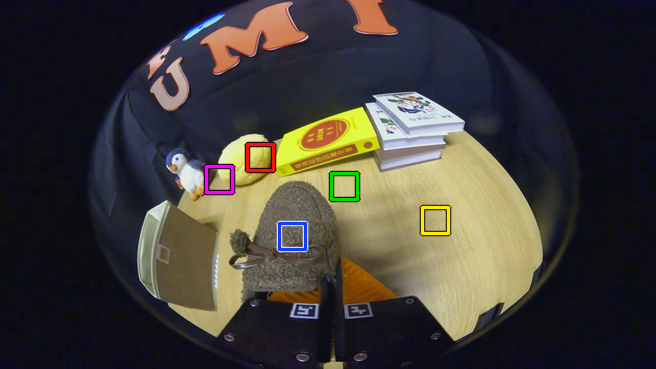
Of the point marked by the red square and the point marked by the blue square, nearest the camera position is the point marked by the blue square.
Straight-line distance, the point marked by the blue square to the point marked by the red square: 34.1 cm.
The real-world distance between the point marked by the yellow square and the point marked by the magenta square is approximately 65.2 cm.
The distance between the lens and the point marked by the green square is 35.2 cm.
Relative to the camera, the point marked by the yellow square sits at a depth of 25.2 cm.
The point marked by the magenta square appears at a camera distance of 50.8 cm.
